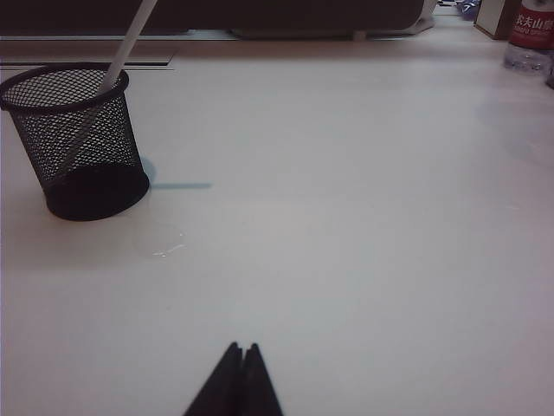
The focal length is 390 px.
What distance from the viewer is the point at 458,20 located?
0.86 metres

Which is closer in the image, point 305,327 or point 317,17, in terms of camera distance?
point 305,327

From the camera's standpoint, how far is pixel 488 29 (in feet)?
2.54

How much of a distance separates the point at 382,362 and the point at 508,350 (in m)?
0.08

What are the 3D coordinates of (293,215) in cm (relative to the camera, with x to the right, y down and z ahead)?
(0.9, 0.7, 32.8)

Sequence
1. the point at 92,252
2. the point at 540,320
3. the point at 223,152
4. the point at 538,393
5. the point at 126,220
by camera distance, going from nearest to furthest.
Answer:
1. the point at 538,393
2. the point at 540,320
3. the point at 92,252
4. the point at 126,220
5. the point at 223,152

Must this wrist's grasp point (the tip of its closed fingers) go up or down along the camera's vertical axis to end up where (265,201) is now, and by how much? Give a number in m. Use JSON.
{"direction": "up", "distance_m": 0.042}

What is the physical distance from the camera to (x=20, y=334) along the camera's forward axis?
0.24 meters

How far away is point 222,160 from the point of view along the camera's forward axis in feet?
1.29

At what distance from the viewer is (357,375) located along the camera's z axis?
0.22m

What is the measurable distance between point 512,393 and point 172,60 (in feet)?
2.02

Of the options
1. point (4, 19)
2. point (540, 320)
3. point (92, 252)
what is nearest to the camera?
point (540, 320)

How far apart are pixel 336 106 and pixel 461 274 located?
0.29 meters

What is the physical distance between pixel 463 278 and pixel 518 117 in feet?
1.00

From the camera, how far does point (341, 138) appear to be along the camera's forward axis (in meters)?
0.43

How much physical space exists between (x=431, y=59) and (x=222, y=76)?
1.133ft

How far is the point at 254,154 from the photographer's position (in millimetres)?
406

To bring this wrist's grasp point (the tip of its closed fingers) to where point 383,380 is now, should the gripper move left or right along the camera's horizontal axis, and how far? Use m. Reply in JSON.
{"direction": "right", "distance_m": 0.064}

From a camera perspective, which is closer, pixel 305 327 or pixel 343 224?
pixel 305 327

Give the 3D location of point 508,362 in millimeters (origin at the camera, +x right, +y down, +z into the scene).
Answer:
(130, 89, 226)

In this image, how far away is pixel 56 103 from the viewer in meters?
0.32

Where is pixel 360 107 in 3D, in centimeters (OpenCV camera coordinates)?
(10.0, -12.7, 50.1)

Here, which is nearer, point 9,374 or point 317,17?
point 9,374

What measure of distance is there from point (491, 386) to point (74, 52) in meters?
0.73

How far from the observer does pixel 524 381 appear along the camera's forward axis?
21.7cm

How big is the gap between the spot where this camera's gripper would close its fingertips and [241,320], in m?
0.15

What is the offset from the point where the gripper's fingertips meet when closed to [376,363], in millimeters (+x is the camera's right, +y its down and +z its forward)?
(63, 52, 129)
